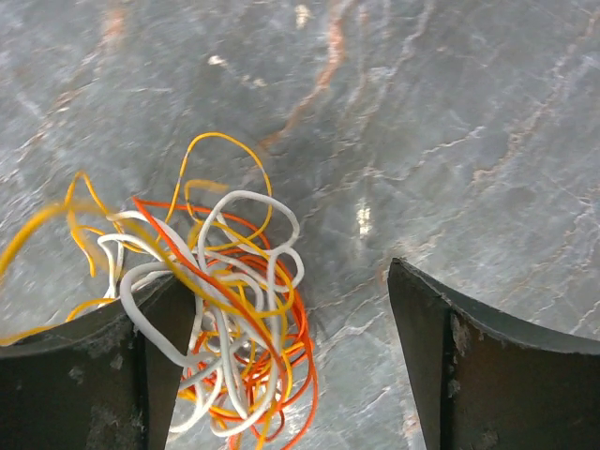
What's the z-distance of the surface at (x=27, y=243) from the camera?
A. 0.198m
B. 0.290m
A.
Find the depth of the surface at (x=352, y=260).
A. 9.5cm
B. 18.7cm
B.
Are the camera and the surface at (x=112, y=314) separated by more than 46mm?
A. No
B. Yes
B.
